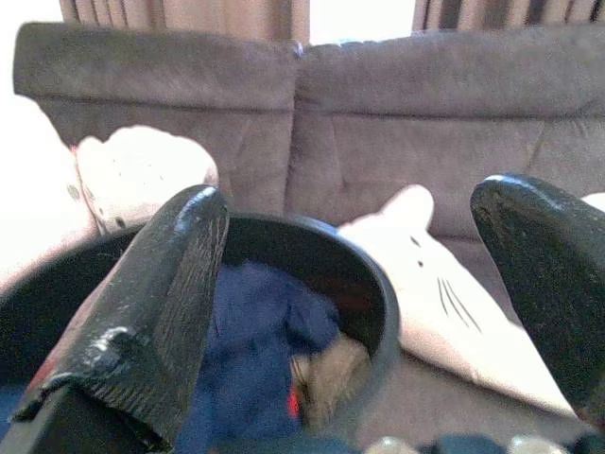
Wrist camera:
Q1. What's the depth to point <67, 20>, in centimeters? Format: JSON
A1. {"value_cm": 119.3}

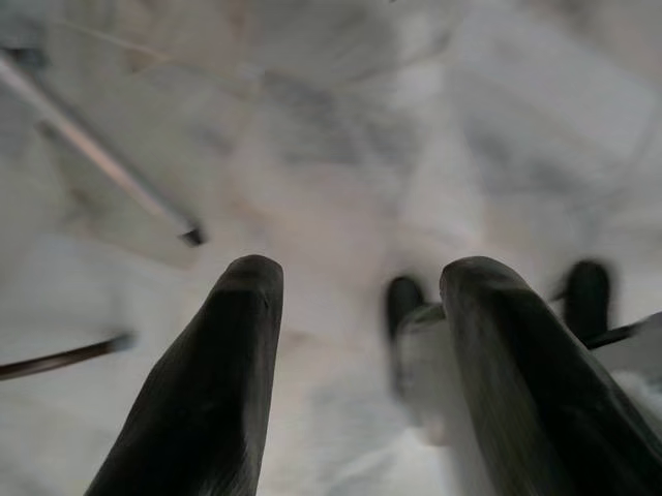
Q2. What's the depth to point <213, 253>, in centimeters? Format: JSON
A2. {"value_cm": 63.7}

